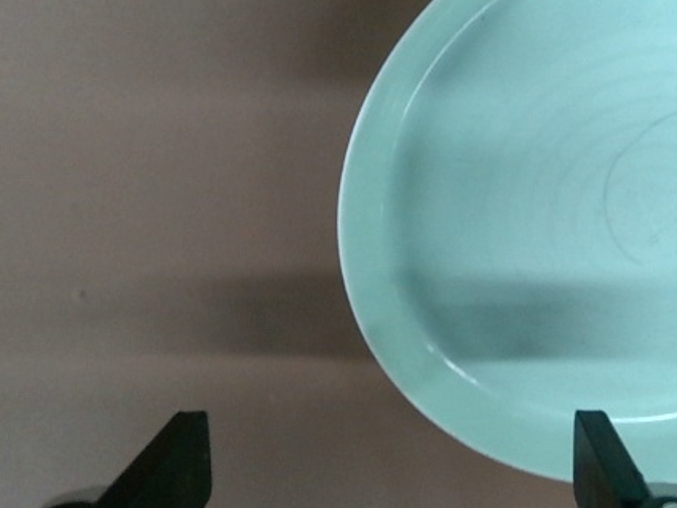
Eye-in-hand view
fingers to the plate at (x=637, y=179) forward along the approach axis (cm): 2.3
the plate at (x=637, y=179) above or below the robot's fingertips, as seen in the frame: above
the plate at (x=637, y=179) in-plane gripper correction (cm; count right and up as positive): 7.1, 6.4
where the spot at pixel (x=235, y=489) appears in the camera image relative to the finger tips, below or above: below
